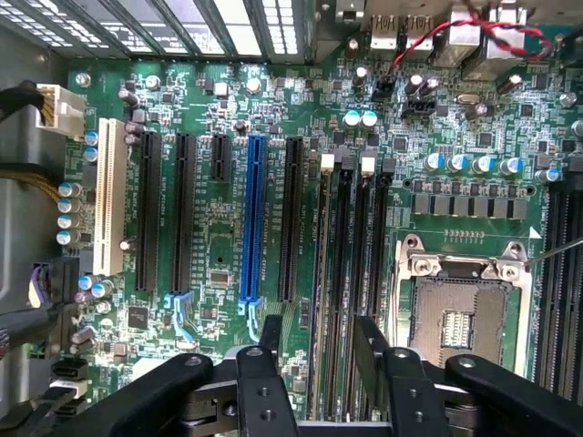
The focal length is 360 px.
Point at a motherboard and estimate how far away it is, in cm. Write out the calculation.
Pixel: (308, 195)
Edges: (65, 217), (543, 246)
Size in the image = √((543 − 65)² + (246 − 217)²) = 479 px
Actual size ≈ 26.7 cm
Depth = focal length × actual size / size in the image = 360 × 26.7 / 479 = 20.1 cm
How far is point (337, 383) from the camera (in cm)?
20.1
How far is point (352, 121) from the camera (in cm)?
19.1
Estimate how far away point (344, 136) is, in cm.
19.9
